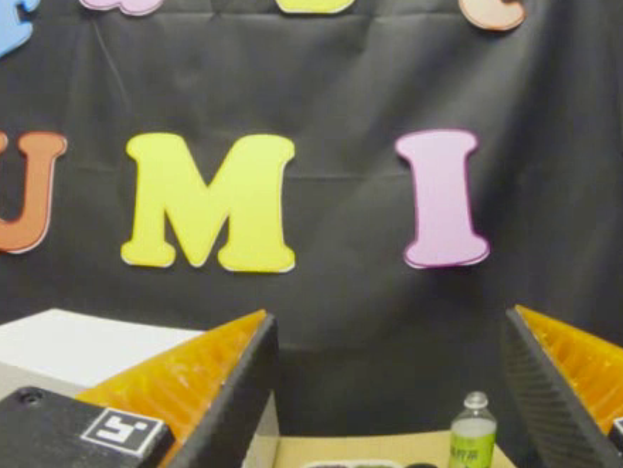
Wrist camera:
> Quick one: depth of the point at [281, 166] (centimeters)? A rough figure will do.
81 centimeters
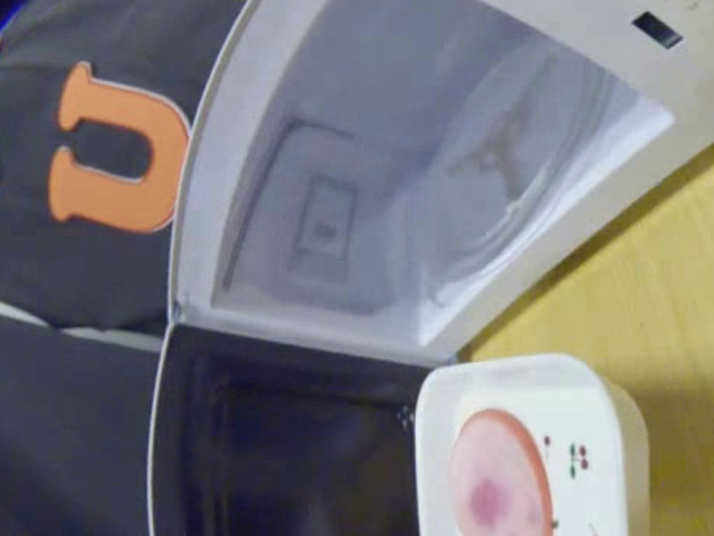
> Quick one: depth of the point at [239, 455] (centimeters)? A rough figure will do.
44 centimeters
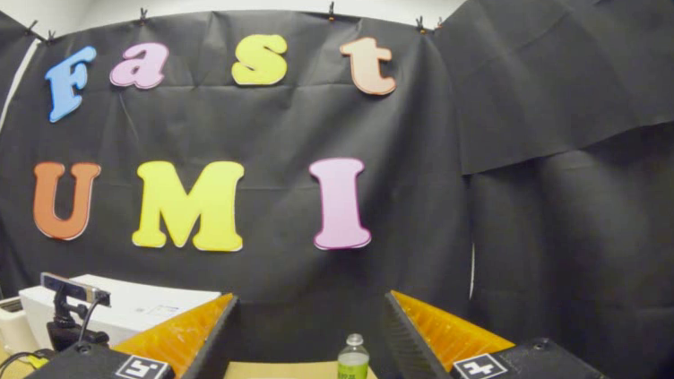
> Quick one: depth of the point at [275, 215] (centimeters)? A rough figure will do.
75 centimeters
